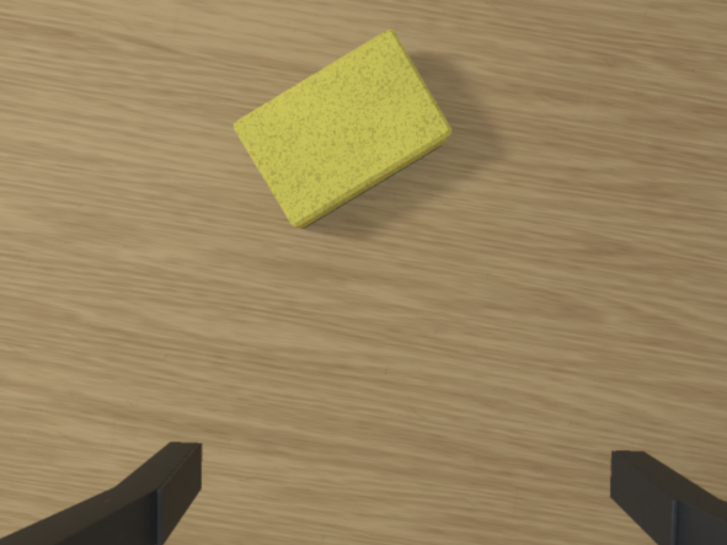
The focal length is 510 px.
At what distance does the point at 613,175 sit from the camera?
0.864 feet

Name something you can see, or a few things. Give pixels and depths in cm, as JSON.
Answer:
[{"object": "sponge", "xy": [343, 129], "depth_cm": 23.2}]

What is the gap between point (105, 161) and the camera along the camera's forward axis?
0.26m

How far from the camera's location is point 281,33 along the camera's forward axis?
0.850 feet

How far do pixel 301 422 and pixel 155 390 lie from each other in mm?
78

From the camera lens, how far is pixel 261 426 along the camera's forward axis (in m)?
0.27

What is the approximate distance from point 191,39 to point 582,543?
1.082 ft

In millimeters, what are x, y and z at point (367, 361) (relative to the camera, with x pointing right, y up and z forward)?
(2, -46, 267)

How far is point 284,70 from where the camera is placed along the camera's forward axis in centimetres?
26.0

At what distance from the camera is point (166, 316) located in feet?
0.87

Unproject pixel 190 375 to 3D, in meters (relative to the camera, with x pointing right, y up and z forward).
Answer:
(-0.090, -0.054, 0.267)

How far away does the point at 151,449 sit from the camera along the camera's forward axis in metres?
0.27

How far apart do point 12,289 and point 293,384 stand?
0.15m

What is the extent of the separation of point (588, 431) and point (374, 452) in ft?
0.37

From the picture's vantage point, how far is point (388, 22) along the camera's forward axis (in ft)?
0.85
